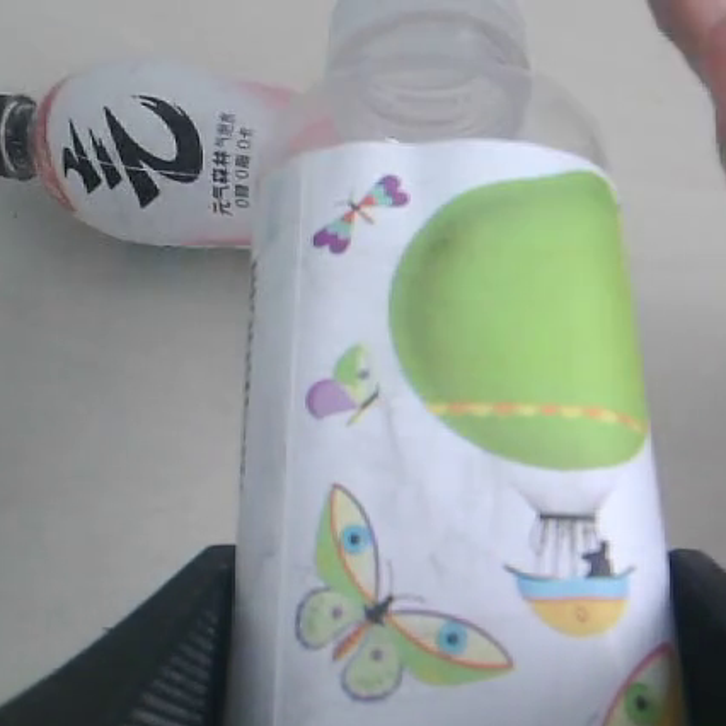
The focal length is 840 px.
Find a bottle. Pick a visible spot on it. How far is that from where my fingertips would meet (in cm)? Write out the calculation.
Where the fingertips would meet: at (461, 612), depth: about 12.0 cm
Bottle: at (455, 638), depth: about 8.7 cm
Ahead = object depth - fingertip depth = 8.7 - 12.0 = -3.3 cm
Right of the fingertips: about -0.1 cm
Down from the fingertips: about -0.7 cm
Straight-line distance = sqrt(ahead^2 + right^2 + down^2) = sqrt((-3.3)^2 + (-0.1)^2 + (-0.7)^2) = 3.4 cm
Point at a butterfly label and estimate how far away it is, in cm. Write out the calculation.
Pixel: (334, 237)
Edge pixels: (318, 248), (401, 183)
Size in the image = sqrt((401 - 318)^2 + (248 - 183)^2) = 105 px
Actual size: about 1.4 cm
Depth = focal length * actual size / size in the image = 840 * 1.4 / 105 = 11.2 cm
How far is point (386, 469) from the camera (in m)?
0.093
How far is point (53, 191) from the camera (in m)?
0.309
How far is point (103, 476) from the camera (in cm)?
30.7
